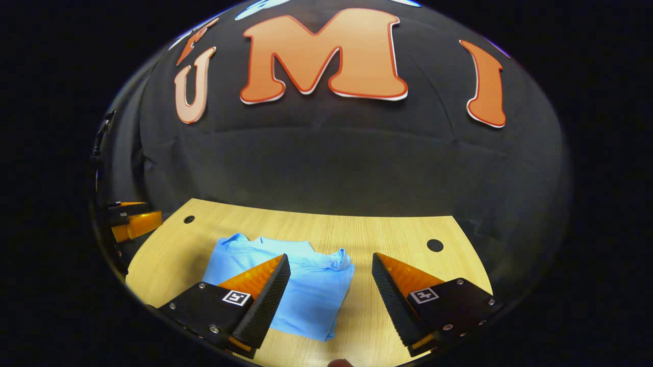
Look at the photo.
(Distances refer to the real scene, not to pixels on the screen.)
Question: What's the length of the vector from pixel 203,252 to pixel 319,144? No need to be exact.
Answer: Roughly 44 cm in a straight line.

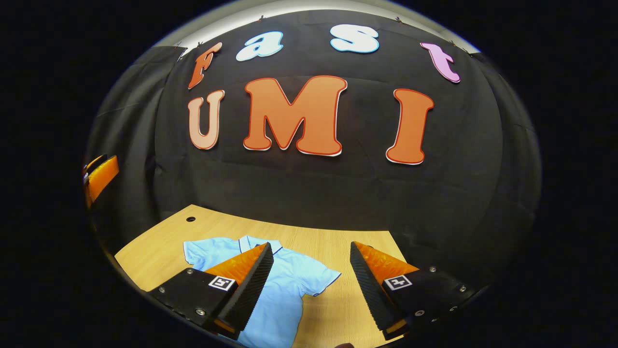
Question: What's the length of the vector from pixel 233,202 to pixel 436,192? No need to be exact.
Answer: Roughly 90 cm in a straight line.

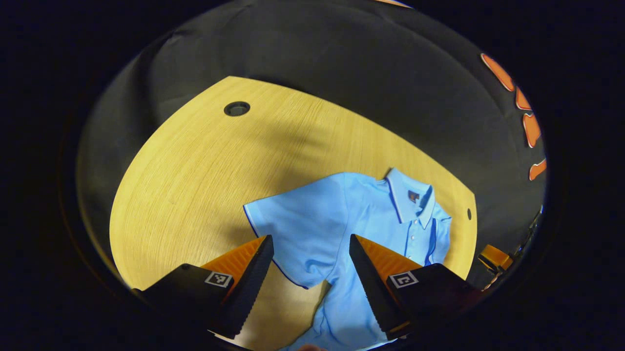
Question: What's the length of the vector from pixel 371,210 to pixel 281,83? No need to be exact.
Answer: Roughly 42 cm in a straight line.

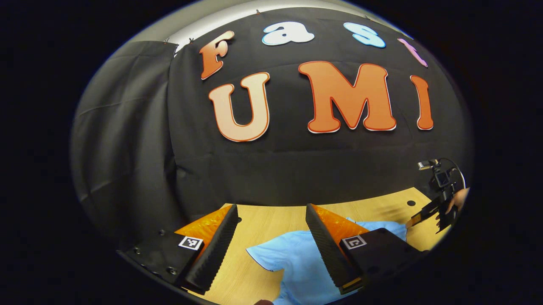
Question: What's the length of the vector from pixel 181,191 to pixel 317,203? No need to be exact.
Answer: Roughly 76 cm in a straight line.

